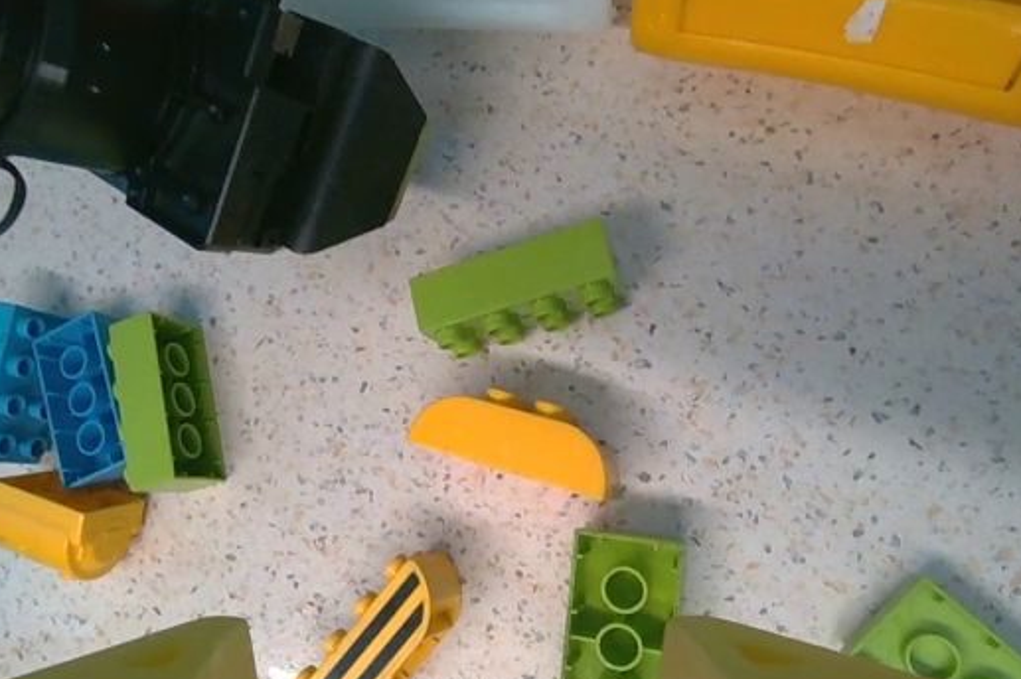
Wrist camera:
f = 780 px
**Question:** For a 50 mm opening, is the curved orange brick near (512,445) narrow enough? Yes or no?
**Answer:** Yes.

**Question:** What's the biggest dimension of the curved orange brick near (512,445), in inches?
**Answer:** 2.3 in.

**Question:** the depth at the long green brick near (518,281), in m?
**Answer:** 0.238 m.

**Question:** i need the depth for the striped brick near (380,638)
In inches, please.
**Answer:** 9.2 in.

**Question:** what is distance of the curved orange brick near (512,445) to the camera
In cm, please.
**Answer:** 23.0 cm.

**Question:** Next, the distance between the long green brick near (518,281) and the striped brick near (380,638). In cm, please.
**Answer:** 11.7 cm.

